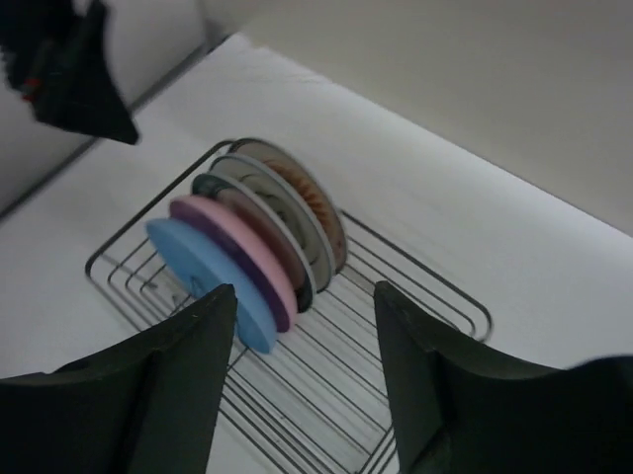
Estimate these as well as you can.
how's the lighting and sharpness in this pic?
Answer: it's fairly dim and a bit soft and blurry.
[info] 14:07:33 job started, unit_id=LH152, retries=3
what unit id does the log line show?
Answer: the unit id is LH152.
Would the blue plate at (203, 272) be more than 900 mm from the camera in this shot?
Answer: No
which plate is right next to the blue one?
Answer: the pink one
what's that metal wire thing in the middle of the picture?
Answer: a dish rack
